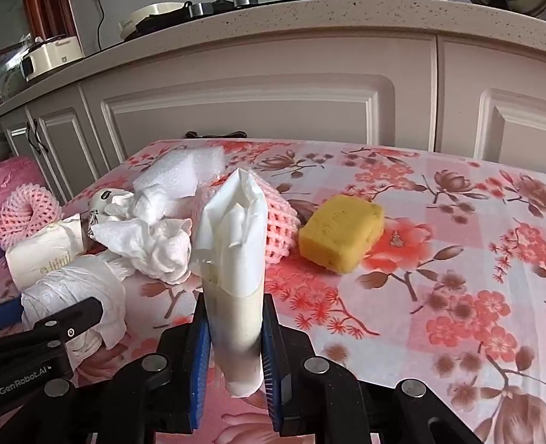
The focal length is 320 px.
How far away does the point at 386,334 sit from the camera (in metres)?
0.18

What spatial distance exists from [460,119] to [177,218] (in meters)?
0.38

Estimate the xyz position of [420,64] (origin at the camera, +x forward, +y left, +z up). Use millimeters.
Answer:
(342, -196, 201)

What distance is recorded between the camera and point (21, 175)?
0.34m

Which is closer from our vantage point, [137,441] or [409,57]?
[137,441]

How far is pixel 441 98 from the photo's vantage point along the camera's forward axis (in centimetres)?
35.9

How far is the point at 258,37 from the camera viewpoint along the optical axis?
1.321 ft

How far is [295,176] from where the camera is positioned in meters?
0.37

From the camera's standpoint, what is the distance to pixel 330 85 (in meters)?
0.42

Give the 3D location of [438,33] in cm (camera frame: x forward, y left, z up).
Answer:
(30.2, -21.2, 23.0)

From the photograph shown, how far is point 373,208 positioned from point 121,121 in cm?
61.0

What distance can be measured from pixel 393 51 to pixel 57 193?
1175 millimetres

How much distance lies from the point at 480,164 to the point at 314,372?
39.5 centimetres

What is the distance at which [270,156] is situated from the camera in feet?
1.40

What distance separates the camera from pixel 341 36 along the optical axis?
1.186 ft

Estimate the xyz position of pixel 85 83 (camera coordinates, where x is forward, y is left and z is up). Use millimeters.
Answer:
(598, 430, 331)

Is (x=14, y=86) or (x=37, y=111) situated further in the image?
(x=14, y=86)

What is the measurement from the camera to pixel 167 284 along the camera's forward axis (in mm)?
244

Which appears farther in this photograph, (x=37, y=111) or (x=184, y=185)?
(x=37, y=111)

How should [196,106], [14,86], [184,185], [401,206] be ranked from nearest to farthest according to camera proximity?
[401,206]
[184,185]
[196,106]
[14,86]

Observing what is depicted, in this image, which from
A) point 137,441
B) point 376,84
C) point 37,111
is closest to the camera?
point 137,441

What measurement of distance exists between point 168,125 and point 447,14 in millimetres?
522

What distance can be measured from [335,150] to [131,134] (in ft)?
1.54
